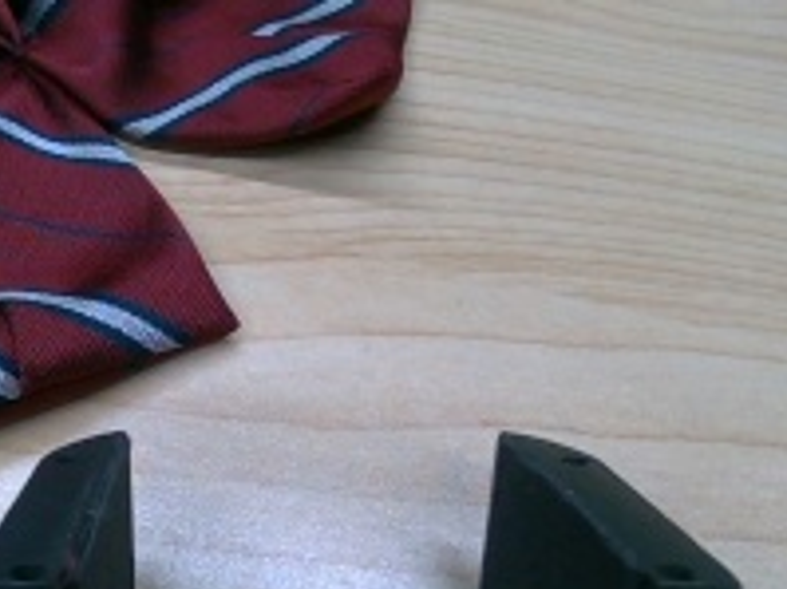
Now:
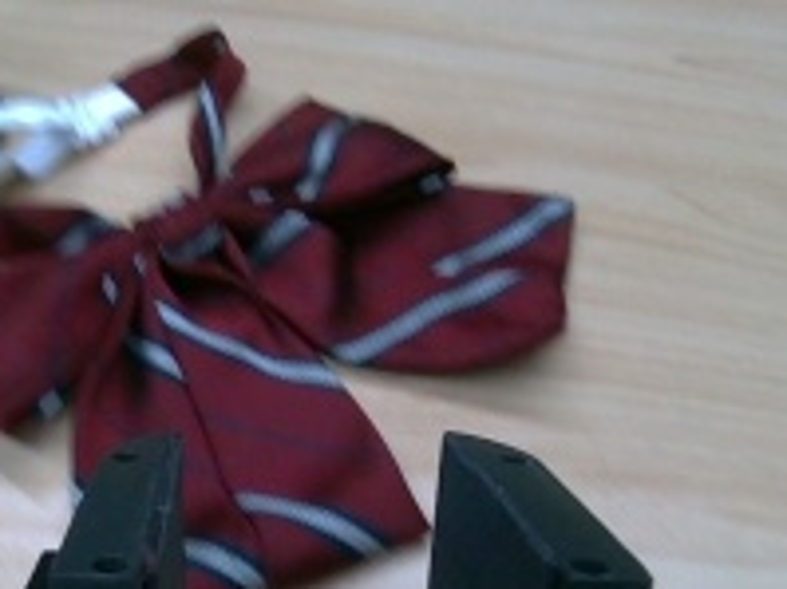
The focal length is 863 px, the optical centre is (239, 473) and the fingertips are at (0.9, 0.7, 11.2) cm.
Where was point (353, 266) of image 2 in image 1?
[152, 31]
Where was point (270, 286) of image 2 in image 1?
[46, 50]
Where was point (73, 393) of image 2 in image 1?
out of view
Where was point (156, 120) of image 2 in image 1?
out of view
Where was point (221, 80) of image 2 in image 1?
out of view
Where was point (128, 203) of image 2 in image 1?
out of view
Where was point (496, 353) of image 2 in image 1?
[317, 124]
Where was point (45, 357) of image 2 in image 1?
out of view
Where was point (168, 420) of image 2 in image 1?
out of view
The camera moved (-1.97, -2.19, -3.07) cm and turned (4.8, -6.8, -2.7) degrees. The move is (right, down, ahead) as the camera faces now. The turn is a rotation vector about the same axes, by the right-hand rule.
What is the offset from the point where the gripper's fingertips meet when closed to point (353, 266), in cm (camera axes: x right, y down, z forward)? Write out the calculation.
Same point in image 1: (152, 31)
Lens distortion: small
Corrected for the turn = (152, 31) rotated by (-4.8, 6.8, 2.7) degrees = (274, 119)
Disparity in y = 119 − 266 = -147 px
Pixels from centre = 119 − 473 = -354 px
Depth = (focal length × move down − pixels from centre × move ahead) ÷ disparity = (863 × (-2.19) − (-354) × (-3.07)) ÷ (-147) = (-1889.97 − 1086.78) ÷ (-147) = -2976.75 ÷ (-147) = 20.2 cm
Right of the camera = (x − centre x) × depth ÷ focal length = (353 − 239) × 20.2 ÷ 863 = 2.7 cm
Down from the camera = (y − centre y) × depth ÷ focal length = (266 − 473) × 20.2 ÷ 863 = -4.8 cm
Offset = (right, down, depth) − fingertips = (2.7, -4.8, 20.2) − (0.9, 0.7, 11.2) = (1.8, -5.5, 9.0) cm
Between the fingers? no
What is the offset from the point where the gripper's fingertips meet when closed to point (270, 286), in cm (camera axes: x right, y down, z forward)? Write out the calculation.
Same point in image 1: (46, 50)
Lens distortion: small
Corrected for the turn = (46, 50) rotated by (-4.8, 6.8, 2.7) degrees = (174, 137)
Disparity in y = 137 − 286 = -149 px
Pixels from centre = 137 − 473 = -336 px
Depth = (focal length × move down − pixels from centre × move ahead) ÷ disparity = (863 × (-2.19) − (-336) × (-3.07)) ÷ (-149) = (-1889.97 − 1031.52) ÷ (-149) = -2921.49 ÷ (-149) = 19.6 cm
Right of the camera = (x − centre x) × depth ÷ focal length = (270 − 239) × 19.6 ÷ 863 = 0.7 cm
Down from the camera = (y − centre y) × depth ÷ focal length = (286 − 473) × 19.6 ÷ 863 = -4.2 cm
Offset = (right, down, depth) − fingertips = (0.7, -4.2, 19.6) − (0.9, 0.7, 11.2) = (-0.2, -4.9, 8.4) cm
Between the fingers? no
